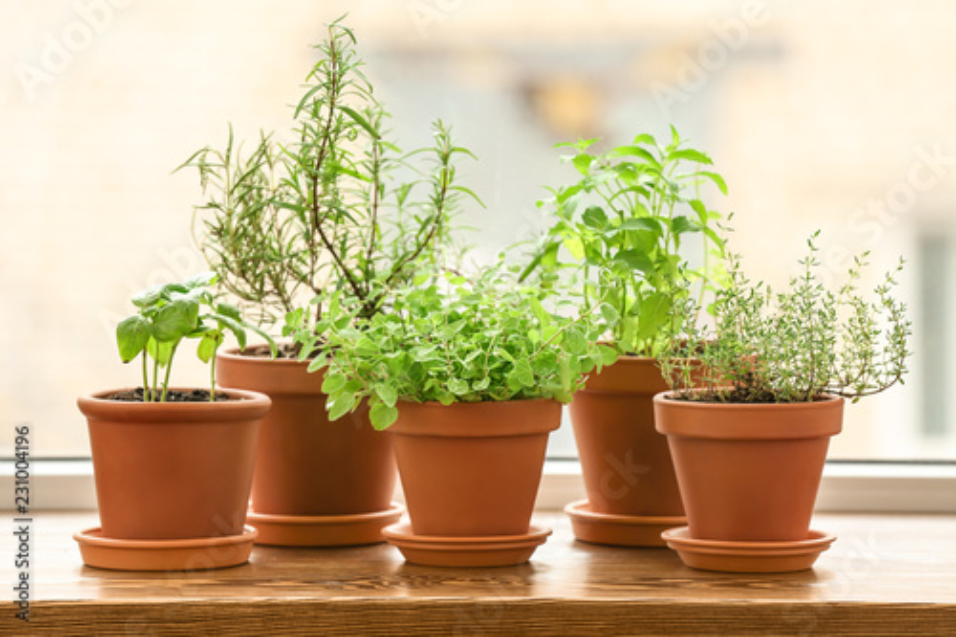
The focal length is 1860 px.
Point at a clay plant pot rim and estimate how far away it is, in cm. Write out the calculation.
Pixel: (176, 408)
Endpoints: (79, 406), (270, 406)
Span in the image = 270 - 79 = 191 px
True span ~ 14.2 cm
Distance = focal length * true span / span in the image = 1860 * 14.2 / 191 = 138.3 cm
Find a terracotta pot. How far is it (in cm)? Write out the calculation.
Pixel: (748, 463)
Endpoints: (673, 458), (821, 469)
Span in the image = sqrt((821 - 673)**2 + (469 - 458)**2) = 148 px
True span ~ 11.0 cm
Distance = focal length * true span / span in the image = 1860 * 11.0 / 148 = 138.2 cm
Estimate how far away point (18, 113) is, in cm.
173.0
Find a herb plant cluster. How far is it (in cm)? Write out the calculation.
Pixel: (456, 349)
Endpoints: (303, 356), (612, 349)
Span in the image = sqrt((612 - 303)**2 + (356 - 349)**2) = 309 px
True span ~ 23.3 cm
Distance = focal length * true span / span in the image = 1860 * 23.3 / 309 = 140.3 cm
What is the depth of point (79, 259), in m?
1.746
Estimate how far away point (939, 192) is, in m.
1.734
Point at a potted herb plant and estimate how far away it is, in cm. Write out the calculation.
Pixel: (316, 255)
Endpoints: (304, 542), (339, 21)
Span in the image = sqrt((339 - 304)**2 + (542 - 21)**2) = 522 px
True span ~ 42.8 cm
Distance = focal length * true span / span in the image = 1860 * 42.8 / 522 = 152.5 cm
